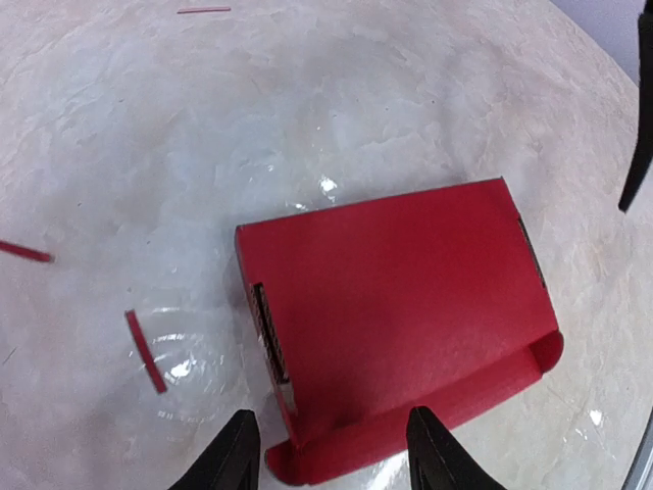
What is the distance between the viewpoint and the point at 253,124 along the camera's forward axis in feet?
0.558

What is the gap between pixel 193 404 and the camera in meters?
0.126

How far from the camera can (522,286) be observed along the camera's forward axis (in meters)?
0.145

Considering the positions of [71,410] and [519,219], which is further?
[519,219]

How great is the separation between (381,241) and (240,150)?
0.079 m

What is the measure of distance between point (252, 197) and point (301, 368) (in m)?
0.079

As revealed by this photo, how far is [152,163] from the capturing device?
0.502ft

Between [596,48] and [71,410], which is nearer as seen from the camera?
[71,410]

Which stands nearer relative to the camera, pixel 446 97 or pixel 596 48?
pixel 446 97

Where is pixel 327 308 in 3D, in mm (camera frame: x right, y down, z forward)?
(0, 23, 128)

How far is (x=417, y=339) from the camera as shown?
129 mm

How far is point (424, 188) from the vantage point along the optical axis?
0.179 meters

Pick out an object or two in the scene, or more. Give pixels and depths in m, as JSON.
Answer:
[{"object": "box", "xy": [399, 316], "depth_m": 0.131}]

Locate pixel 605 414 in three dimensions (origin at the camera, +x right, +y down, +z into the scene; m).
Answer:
(0.175, 0.107, 0.162)

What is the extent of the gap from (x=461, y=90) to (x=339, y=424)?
0.680ft

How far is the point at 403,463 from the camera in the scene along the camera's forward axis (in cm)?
13.4

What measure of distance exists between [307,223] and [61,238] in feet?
0.372

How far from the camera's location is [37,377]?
0.370ft
